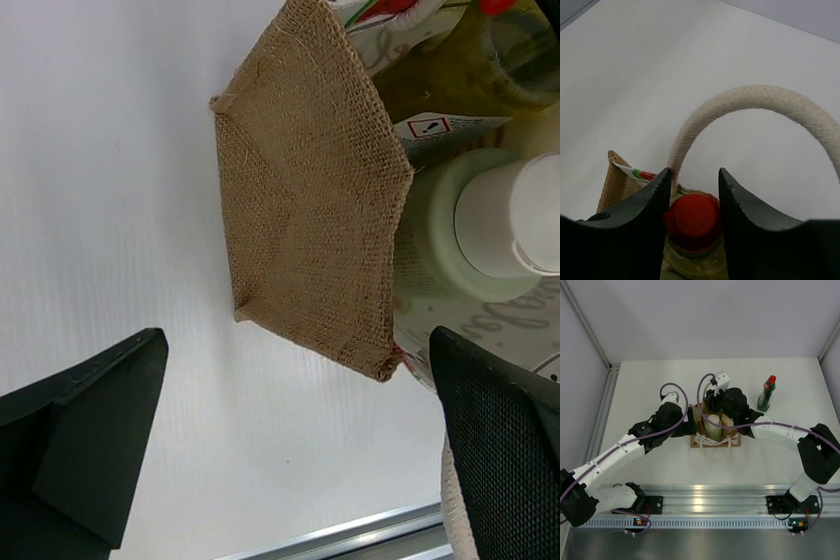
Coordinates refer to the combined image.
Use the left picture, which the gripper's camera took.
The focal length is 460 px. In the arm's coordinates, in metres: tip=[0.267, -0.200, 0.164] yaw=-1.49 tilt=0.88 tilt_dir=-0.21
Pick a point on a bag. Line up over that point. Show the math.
Bag: at (309, 198)
Going straight down, the gripper lands at: (221, 302)
Offset right in the picture ≈ 0.023 m
Offset up in the picture ≈ 0.053 m
Picture right, in the arm's axes = (cos(yaw), sin(yaw)) = (cos(-1.49), sin(-1.49)) = (0.081, -0.997)
Picture up, in the arm's axes = (-sin(yaw), cos(yaw)) = (0.997, 0.081)
Move = offset right × picture right + offset up × picture up = 0.023 × (0.081, -0.997) + 0.053 × (0.997, 0.081) = (0.055, -0.019) m
New position = tip + move = (0.267, -0.200) + (0.055, -0.019) = (0.322, -0.219) m
Length of the move = √(0.055² + (-0.019)²) = 0.058 m
Already lined up (within 0.02 m)? 0.058 ≥ 0.02, so no
